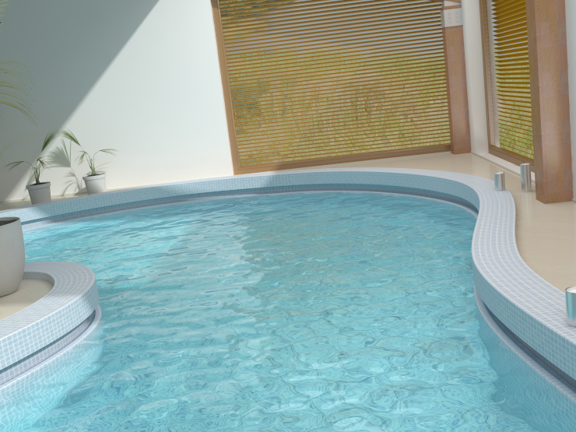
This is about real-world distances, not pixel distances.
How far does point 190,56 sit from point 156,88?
33.7 inches

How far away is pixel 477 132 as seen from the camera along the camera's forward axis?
1179cm

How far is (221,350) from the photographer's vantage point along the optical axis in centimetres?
496

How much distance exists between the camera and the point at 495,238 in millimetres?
5835

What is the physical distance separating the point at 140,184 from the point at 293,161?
9.54ft

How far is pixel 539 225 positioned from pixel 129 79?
842 centimetres

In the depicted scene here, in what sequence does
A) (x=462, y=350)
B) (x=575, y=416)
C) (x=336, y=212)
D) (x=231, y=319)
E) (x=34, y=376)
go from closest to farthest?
(x=575, y=416) < (x=462, y=350) < (x=34, y=376) < (x=231, y=319) < (x=336, y=212)

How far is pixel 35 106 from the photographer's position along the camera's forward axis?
12700mm

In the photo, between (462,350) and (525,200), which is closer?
(462,350)

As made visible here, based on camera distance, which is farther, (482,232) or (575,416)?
(482,232)

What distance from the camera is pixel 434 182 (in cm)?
954

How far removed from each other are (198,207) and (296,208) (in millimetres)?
1970

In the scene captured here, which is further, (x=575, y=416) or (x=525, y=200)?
(x=525, y=200)

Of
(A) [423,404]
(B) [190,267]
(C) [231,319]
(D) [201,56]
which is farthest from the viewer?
(D) [201,56]

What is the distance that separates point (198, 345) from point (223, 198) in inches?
276

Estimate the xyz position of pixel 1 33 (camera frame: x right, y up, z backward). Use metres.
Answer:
(-5.19, 3.30, -12.47)

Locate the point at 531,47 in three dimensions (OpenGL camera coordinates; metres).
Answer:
(2.53, 1.76, -7.20)

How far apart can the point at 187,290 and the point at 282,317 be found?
1410 mm

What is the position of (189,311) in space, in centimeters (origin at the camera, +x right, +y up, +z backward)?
(-85, -82, -594)

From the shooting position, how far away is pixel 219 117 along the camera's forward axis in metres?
12.6

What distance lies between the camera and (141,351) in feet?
16.8

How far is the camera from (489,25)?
1145cm

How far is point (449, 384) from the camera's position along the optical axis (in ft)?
13.2
